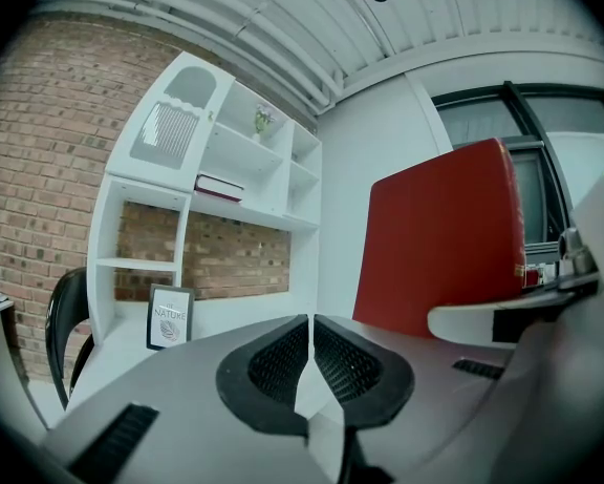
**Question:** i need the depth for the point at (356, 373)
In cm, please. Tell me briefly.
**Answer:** 6.5 centimeters.

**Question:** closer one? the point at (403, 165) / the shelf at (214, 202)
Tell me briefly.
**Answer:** Pretty sure it's the shelf at (214, 202).

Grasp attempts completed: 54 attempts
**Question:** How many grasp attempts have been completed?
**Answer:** A total of 54 grasp attempts have been completed.

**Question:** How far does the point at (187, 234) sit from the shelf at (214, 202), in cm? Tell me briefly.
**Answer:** 30.1 centimeters

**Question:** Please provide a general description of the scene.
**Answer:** The photograph shows an indoor space with a brick wall, a white shelving unit and a dark-framed window, seen through a wide-angle lens. A gripper with dark, textured fingers occupies the foreground, and a large red book-like object stands to the right. A framed print and a black chair are visible on the left.

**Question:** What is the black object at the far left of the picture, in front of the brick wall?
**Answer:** It is a black chair.

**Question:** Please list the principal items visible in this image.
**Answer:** Shelving unit, books, framed print, flowers, black chair, window, gripper

